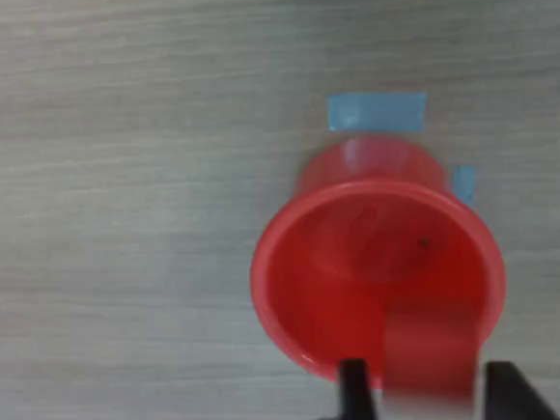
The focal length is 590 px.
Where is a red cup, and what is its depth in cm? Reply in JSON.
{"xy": [374, 236], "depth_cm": 28.6}
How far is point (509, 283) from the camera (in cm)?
30.1
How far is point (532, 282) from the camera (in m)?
0.300
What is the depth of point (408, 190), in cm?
20.5
